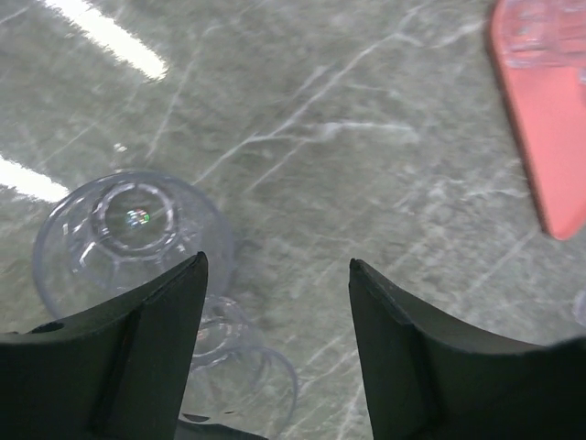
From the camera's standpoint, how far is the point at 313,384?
34.7cm

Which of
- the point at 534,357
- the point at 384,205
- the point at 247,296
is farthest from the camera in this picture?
the point at 384,205

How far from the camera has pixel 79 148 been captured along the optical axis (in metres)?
0.216

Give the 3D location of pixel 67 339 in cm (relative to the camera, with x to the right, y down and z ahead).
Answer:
(-3.9, 2.1, 6.2)

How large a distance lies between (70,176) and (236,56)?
0.429ft

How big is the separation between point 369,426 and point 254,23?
0.412m

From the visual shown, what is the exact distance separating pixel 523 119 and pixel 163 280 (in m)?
0.399

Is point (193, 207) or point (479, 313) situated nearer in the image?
point (193, 207)

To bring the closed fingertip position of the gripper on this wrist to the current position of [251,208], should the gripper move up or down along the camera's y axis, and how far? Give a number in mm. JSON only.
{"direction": "up", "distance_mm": 28}

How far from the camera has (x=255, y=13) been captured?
237mm

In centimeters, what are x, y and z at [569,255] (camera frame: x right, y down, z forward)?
(37.7, 4.5, 48.2)

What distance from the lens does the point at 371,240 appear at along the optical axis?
0.329 metres

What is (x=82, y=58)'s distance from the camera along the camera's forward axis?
0.205m

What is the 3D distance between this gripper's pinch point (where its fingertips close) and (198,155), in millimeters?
130

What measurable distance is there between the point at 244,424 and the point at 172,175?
0.769ft

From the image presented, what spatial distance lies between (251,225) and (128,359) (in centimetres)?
19.8

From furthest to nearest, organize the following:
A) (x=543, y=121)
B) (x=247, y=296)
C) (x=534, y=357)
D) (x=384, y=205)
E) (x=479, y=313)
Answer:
(x=479, y=313) → (x=543, y=121) → (x=384, y=205) → (x=247, y=296) → (x=534, y=357)

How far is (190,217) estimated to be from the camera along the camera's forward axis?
0.838ft

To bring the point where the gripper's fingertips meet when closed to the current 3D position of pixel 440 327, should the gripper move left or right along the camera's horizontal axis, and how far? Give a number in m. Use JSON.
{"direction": "right", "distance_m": 0.039}

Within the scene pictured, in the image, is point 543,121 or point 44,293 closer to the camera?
point 44,293

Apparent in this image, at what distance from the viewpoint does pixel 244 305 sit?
292 millimetres

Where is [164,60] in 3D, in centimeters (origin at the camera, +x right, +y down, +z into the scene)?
(-8.0, -10.1, 22.3)

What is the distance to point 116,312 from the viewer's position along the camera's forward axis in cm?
8.6

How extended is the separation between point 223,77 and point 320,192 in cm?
11.4

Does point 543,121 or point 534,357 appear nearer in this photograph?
point 534,357

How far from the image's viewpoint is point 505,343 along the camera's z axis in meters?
0.067

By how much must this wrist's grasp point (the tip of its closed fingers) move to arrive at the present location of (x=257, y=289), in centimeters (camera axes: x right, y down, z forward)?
(-2.2, 3.7, 14.4)
